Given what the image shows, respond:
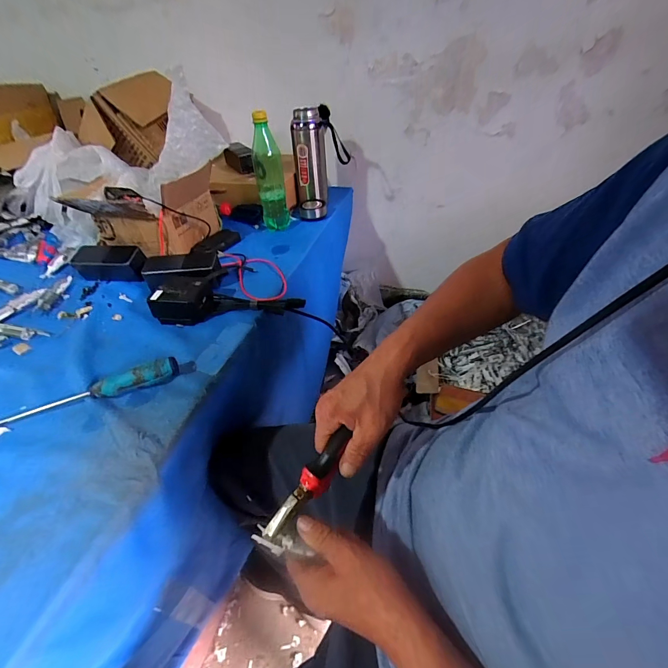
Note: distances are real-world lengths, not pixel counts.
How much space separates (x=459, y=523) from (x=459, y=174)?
901 millimetres

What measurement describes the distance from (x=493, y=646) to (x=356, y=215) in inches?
39.20

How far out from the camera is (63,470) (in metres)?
0.38

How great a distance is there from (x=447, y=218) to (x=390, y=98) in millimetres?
344

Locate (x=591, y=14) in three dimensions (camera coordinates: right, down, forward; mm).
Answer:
(510, -632, 686)

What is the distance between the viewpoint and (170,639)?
548 mm

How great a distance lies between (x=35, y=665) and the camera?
11.07 inches

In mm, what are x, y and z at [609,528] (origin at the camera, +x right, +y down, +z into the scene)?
(158, 112, 198)

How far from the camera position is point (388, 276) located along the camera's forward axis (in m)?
1.13

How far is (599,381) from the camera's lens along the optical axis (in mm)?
220

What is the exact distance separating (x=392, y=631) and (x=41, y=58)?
5.358 ft

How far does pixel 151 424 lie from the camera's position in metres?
0.42

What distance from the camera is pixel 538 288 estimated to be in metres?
0.34

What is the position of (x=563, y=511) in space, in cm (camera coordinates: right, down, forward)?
(14.8, 11.5, 22.4)

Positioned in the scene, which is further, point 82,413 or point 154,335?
point 154,335

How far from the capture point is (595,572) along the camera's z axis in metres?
0.20

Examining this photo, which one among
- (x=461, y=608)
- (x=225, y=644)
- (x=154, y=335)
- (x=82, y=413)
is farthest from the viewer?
(x=225, y=644)

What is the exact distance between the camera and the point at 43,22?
950 mm

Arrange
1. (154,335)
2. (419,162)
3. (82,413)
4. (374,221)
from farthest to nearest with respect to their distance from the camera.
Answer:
(374,221) > (419,162) > (154,335) > (82,413)

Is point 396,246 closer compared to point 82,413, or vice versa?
point 82,413

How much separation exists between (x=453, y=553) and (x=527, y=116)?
0.93 metres

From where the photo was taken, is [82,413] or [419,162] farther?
[419,162]

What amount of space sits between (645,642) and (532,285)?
26.9cm
